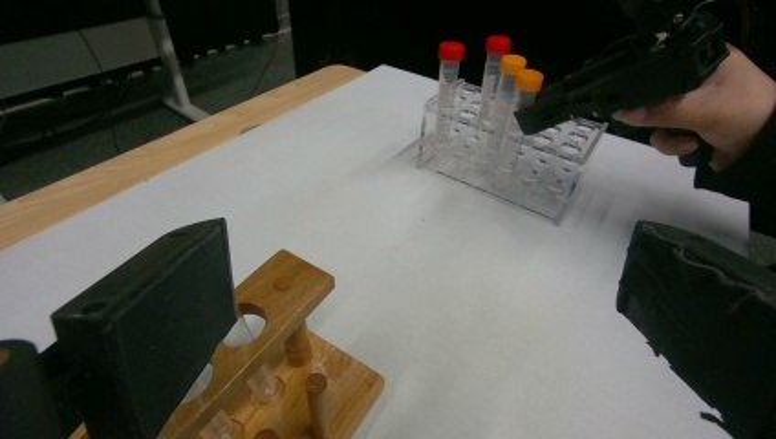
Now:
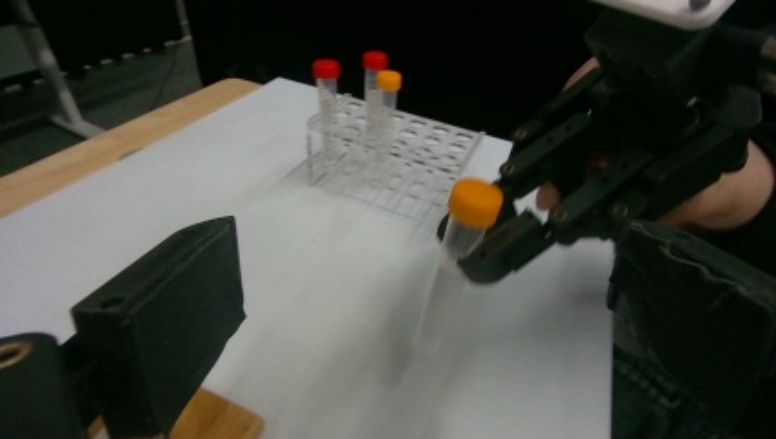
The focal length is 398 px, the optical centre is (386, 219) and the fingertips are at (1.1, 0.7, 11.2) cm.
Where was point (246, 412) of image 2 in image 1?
[369, 370]
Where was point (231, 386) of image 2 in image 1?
[351, 345]
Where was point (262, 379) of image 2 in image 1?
[378, 343]
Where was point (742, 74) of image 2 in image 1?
out of view
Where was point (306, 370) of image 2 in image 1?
[421, 340]
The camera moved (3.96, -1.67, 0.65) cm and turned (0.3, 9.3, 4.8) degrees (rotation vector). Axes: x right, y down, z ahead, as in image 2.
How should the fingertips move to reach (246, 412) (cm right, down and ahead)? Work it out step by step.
Same point in image 1: (369, 370)
Lens distortion: small
With the camera's turn undone = (369, 370) rotated by (-0.3, -9.3, -4.8) degrees = (316, 379)
Disparity in x = 316 − 246 = 70 px
Pixels from centre = 316 − 386 = -70 px
Depth = (focal length × move right − pixels from centre × move ahead) ÷ disparity = (398 × 3.96 − (-70) × 0.65) ÷ 70 = (1576.08 − (-45.5)) ÷ 70 = 1621.58 ÷ 70 = 23.2 cm
Right of the camera = (x − centre x) × depth ÷ focal length = (246 − 386) × 23.2 ÷ 398 = -8.2 cm
Down from the camera = (y − centre y) × depth ÷ focal length = (412 − 219) × 23.2 ÷ 398 = 11.3 cm
From the fingertips = (right, down, depth) − fingertips = (-8.2, 11.3, 23.2) − (1.1, 0.7, 11.2) = (-9.3, 10.6, 12.0) cm
Between the fingers? no
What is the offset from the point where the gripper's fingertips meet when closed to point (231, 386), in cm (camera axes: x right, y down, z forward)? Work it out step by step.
Same point in image 1: (351, 345)
Lens distortion: small
With the camera's turn undone = (351, 345) rotated by (-0.3, -9.3, -4.8) degrees = (296, 356)
Disparity in x = 296 − 231 = 65 px
Pixels from centre = 296 − 386 = -90 px
Depth = (focal length × move right − pixels from centre × move ahead) ÷ disparity = (398 × 3.96 − (-90) × 0.65) ÷ 65 = (1576.08 − (-58.5)) ÷ 65 = 1634.58 ÷ 65 = 25.1 cm
Right of the camera ≈ -9.9 cm
Down from the camera ≈ 10.7 cm
From the fingertips = (right, down, depth) − fingertips = (-9.9, 10.7, 25.1) − (1.1, 0.7, 11.2) = (-11.0, 10.0, 13.9) cm
Between the fingers? no
